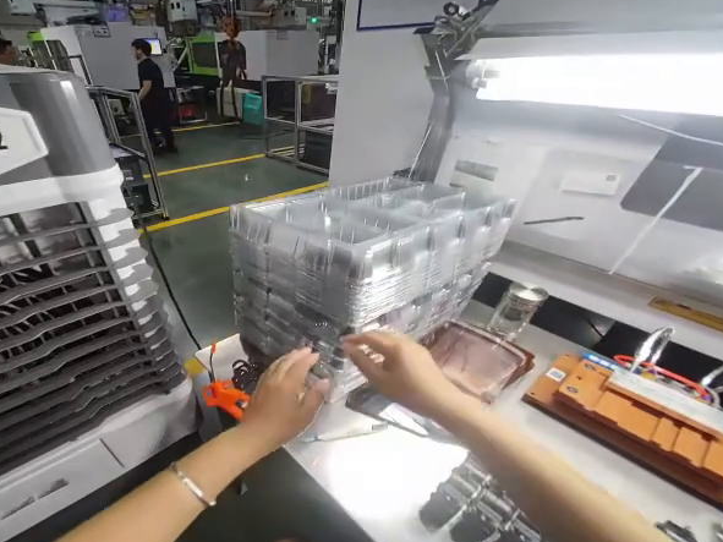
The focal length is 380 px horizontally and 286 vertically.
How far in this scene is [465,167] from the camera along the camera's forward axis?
0.928 metres

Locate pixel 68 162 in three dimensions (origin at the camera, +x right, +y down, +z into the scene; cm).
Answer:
(-33.0, -16.2, 37.1)

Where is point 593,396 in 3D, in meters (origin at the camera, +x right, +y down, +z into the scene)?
(0.410, 0.304, 0.824)

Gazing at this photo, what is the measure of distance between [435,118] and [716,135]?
0.461 meters

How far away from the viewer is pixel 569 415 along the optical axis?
83.3 centimetres

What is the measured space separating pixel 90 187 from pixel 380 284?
0.421 metres

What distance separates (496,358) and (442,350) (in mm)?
109

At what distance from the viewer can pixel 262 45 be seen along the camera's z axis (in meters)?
5.346

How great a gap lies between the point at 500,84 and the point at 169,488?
0.845 meters

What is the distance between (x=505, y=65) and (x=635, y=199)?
393 mm

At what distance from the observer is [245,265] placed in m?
0.701

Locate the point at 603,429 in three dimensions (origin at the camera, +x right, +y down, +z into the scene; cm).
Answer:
(41.8, 37.6, 81.3)

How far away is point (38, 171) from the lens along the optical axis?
0.361 metres

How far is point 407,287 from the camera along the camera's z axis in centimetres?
63.8

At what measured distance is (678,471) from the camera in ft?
2.519

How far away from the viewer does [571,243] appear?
0.898 meters

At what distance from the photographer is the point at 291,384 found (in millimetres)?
427

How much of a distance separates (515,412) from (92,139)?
3.147 feet
